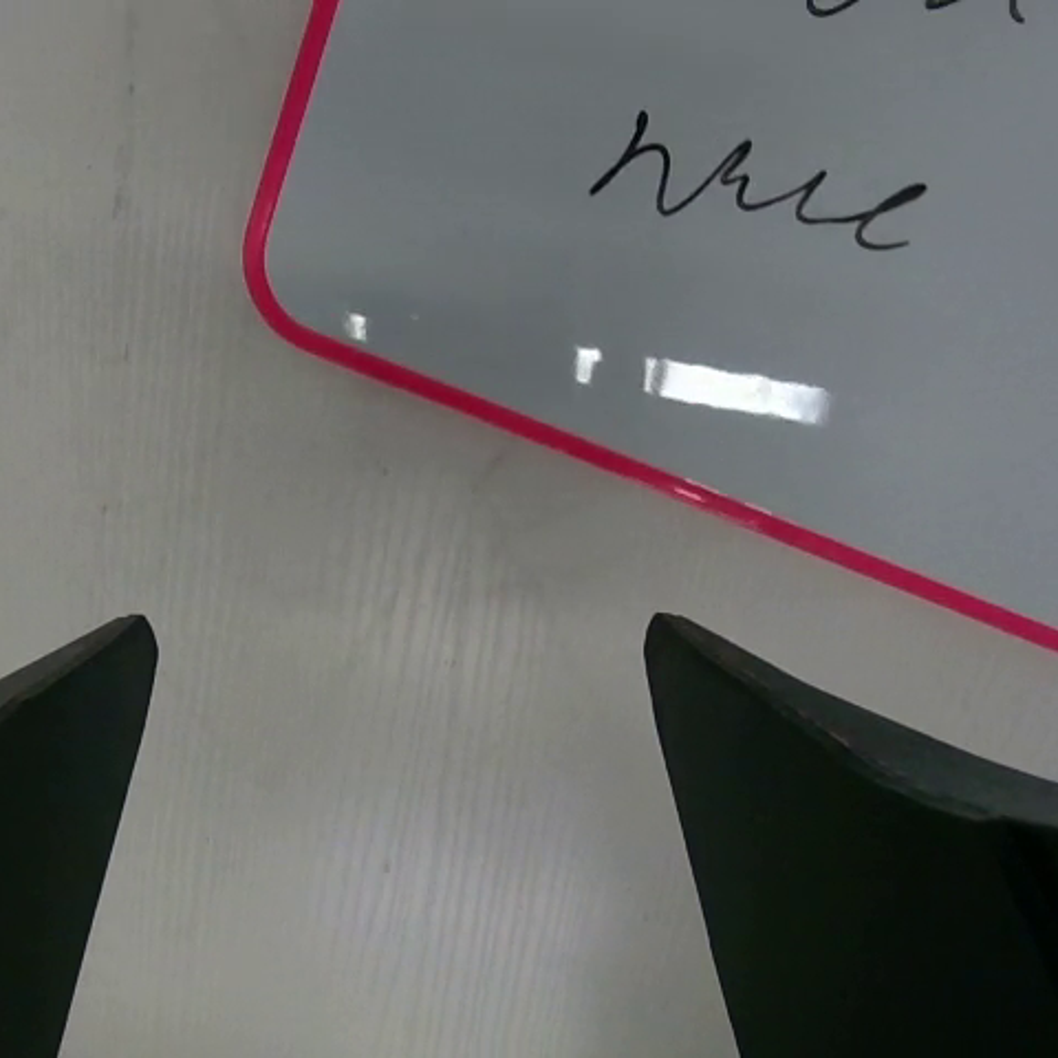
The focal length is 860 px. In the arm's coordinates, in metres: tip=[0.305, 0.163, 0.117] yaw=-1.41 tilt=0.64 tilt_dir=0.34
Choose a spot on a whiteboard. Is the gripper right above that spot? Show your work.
Whiteboard: at (732, 133)
Spot straight below the gripper: (447, 507)
Error right in the picture ≈ 0.072 m
Error up in the picture ≈ 0.100 m
Picture right, in the arm's axes = (cos(yaw), sin(yaw)) = (cos(-1.41), sin(-1.41)) = (0.160, -0.987)
Picture up, in the arm's axes = (-sin(yaw), cos(yaw)) = (0.987, 0.160)
Move = error right · picture right + error up · picture up = 0.072 · (0.160, -0.987) + 0.100 · (0.987, 0.160) = (0.110, -0.055) m
Goal = tip + move = (0.305, 0.163) + (0.110, -0.055) = (0.415, 0.108) m
Distance to move = √(0.110² + (-0.055)²) = 0.123 m
Lined up (within 0.02 m)? 0.123 ≥ 0.02, so no
